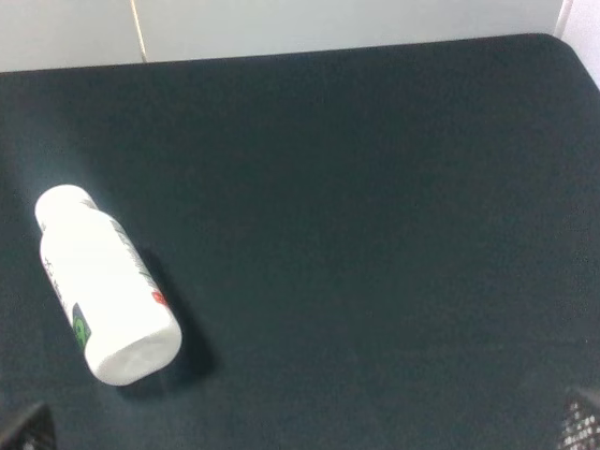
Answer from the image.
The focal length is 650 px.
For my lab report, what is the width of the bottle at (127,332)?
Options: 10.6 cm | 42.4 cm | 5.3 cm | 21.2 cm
5.3 cm
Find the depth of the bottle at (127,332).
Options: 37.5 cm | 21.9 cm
37.5 cm
